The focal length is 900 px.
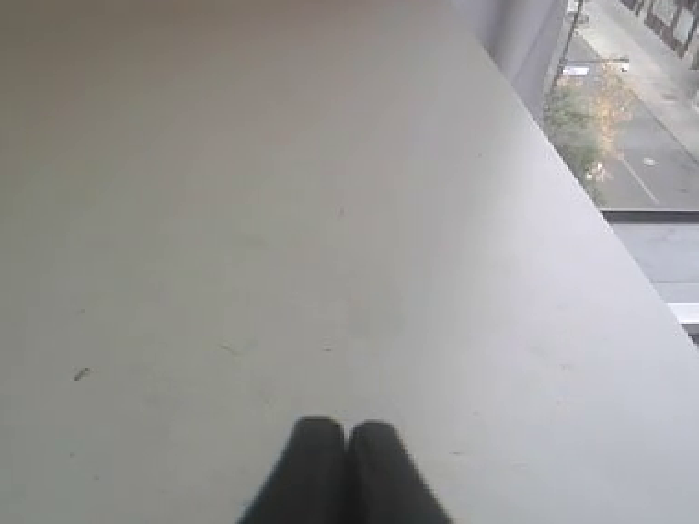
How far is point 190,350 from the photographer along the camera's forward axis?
13.09 inches

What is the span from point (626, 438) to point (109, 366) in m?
0.183

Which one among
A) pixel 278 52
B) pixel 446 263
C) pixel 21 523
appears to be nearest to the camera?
pixel 21 523

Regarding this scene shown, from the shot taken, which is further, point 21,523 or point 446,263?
point 446,263

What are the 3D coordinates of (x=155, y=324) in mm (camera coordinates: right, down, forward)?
(-73, 23, 340)

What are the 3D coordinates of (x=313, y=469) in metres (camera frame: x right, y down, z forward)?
(-0.004, 0.023, 0.101)

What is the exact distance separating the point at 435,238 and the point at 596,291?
7.3 centimetres

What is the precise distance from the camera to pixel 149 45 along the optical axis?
0.534 m

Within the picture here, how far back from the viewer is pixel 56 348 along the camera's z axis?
32.6cm

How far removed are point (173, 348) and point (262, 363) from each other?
33mm

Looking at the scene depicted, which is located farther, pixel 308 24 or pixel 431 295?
pixel 308 24

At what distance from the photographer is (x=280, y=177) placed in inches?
16.90

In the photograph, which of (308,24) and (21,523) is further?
(308,24)

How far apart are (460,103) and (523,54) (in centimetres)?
28.2

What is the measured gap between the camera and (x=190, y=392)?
12.49 inches

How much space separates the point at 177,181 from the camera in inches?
16.38

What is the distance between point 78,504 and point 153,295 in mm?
95

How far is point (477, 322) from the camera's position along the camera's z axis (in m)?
0.359

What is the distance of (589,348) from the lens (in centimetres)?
35.6

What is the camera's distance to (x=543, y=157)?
481mm

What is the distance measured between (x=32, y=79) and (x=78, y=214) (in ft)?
0.429

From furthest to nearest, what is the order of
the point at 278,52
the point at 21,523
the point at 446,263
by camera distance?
1. the point at 278,52
2. the point at 446,263
3. the point at 21,523

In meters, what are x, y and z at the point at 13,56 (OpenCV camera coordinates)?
(-0.185, -0.114, 0.501)
